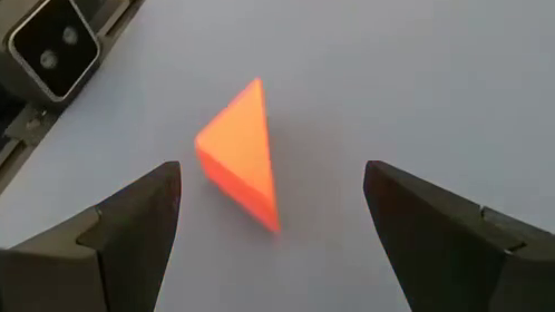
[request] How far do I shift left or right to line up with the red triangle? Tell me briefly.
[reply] Looks like 1.0 cm to the left.
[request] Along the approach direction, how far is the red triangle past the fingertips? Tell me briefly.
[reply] The red triangle is 2.6 cm ahead.
